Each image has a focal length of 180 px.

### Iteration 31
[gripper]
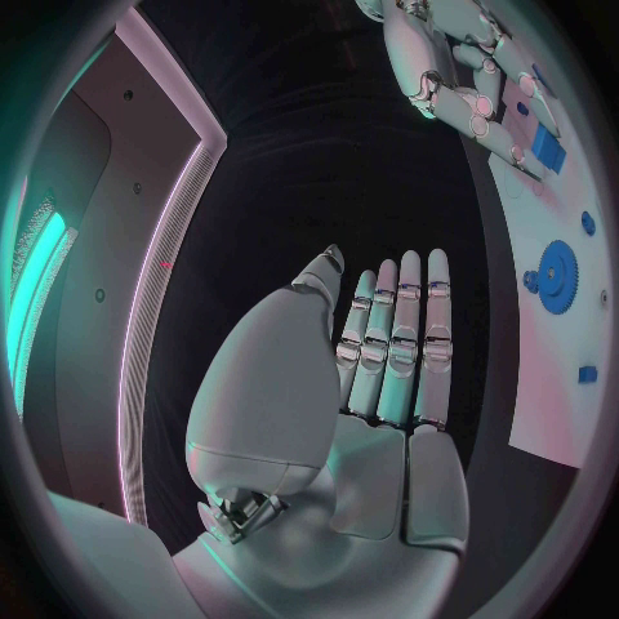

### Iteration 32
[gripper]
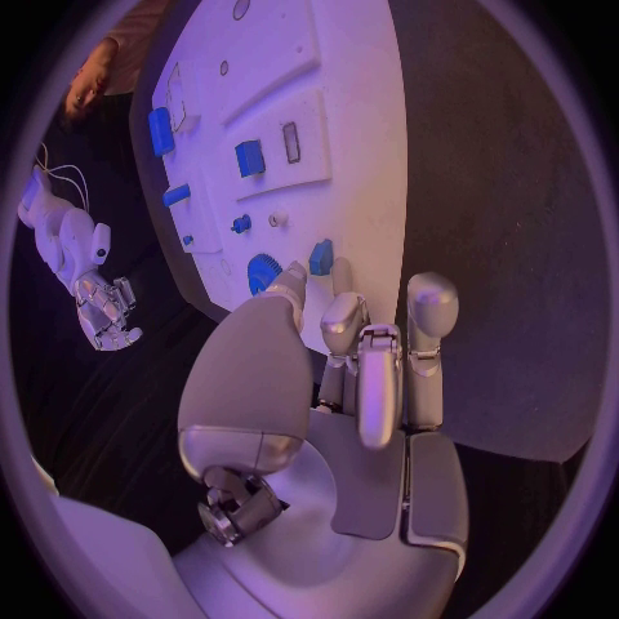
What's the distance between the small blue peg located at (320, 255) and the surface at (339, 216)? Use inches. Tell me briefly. Somewhere around 1.1 inches.
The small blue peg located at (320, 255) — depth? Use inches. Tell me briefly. Its depth is about 5.2 inches.
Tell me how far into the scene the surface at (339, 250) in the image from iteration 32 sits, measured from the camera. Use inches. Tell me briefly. Approximately 5.6 inches.
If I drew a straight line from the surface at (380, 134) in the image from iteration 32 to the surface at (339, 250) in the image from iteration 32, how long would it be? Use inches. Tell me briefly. My estimate is 3.0 inches.
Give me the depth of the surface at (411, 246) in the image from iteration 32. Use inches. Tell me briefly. It's about 4.3 inches away.
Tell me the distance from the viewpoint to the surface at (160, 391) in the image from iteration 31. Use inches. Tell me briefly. Estimated at 35.8 inches.
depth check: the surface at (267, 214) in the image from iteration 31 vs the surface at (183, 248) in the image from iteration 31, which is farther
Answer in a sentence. The surface at (183, 248) in the image from iteration 31 is the farther one.
